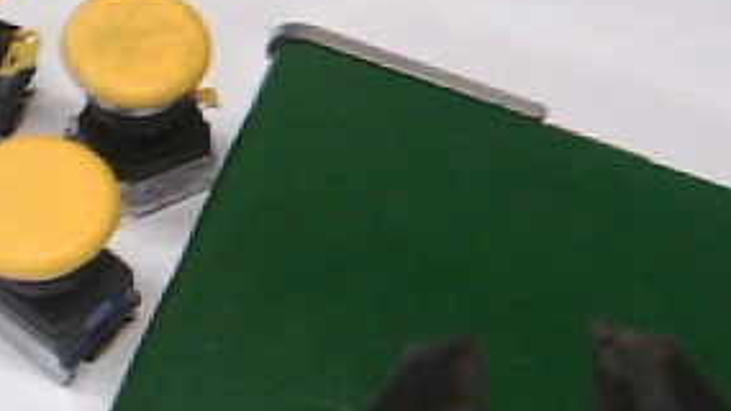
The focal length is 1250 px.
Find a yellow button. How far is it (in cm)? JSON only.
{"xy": [37, 201], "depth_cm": 30.3}
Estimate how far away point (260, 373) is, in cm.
30.1
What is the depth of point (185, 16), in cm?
34.0
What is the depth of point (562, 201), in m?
0.347
